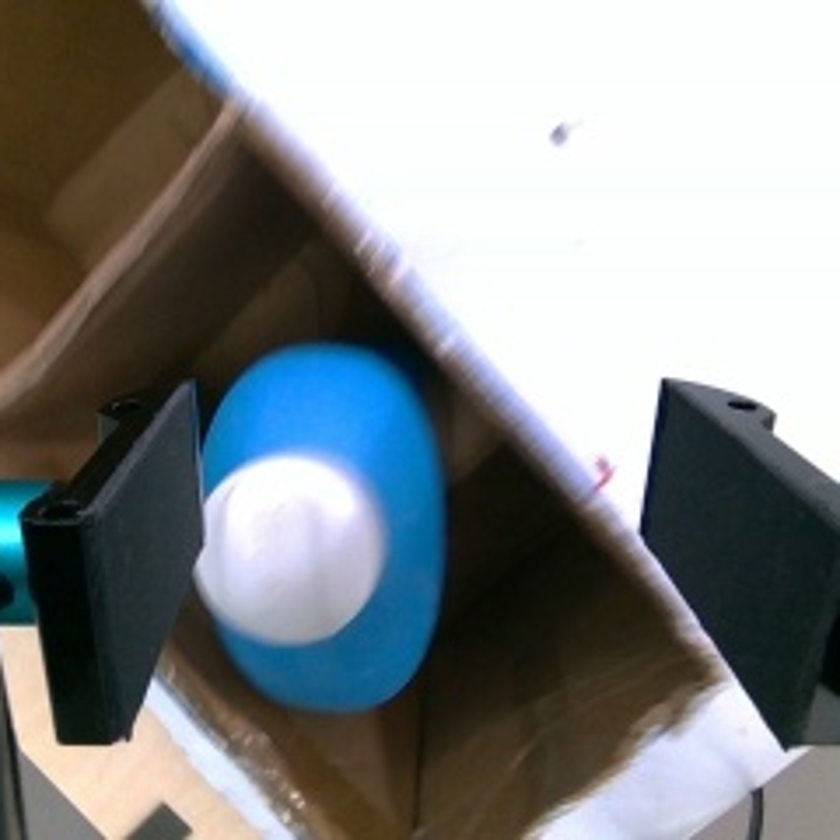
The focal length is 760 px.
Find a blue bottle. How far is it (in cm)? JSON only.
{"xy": [320, 558], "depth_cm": 13.1}
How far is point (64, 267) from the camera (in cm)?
29.6
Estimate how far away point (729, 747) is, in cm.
31.4
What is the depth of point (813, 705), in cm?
7.6
